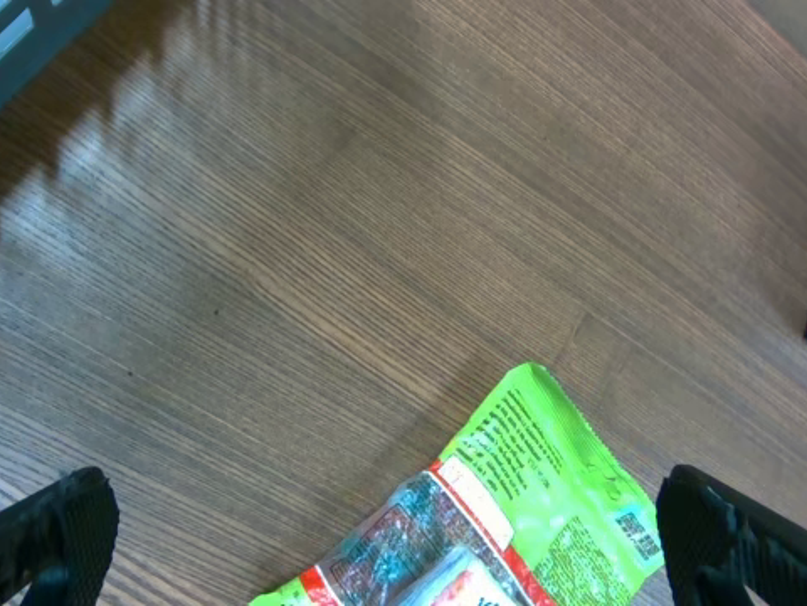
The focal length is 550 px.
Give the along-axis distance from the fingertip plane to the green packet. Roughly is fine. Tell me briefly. 12 centimetres from the fingertips.
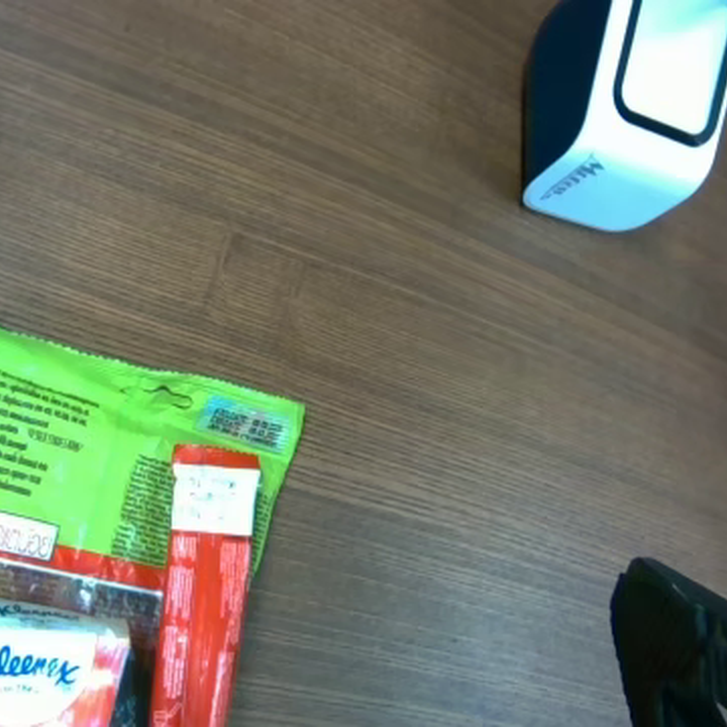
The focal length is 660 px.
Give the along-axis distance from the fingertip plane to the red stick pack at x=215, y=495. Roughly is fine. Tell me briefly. 13 centimetres from the fingertips.
